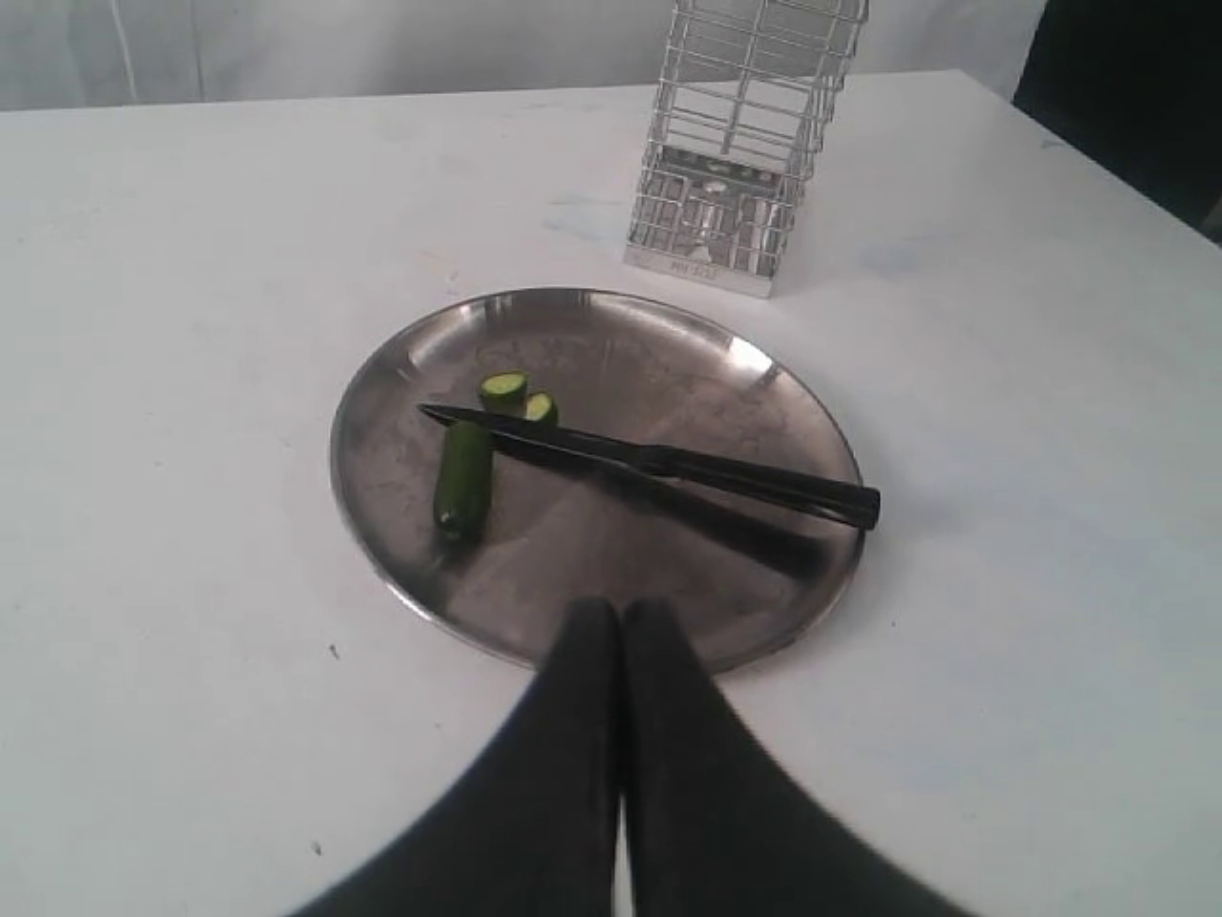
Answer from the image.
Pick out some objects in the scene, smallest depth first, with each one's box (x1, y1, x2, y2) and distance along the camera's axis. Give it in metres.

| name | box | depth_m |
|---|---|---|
| green cucumber | [433, 422, 493, 541] | 0.420 |
| round metal tray | [330, 288, 865, 672] | 0.430 |
| black knife | [418, 405, 880, 531] | 0.437 |
| cucumber slice | [523, 392, 559, 426] | 0.481 |
| cucumber slice | [479, 371, 529, 415] | 0.481 |
| white wire rack | [626, 0, 869, 296] | 0.848 |

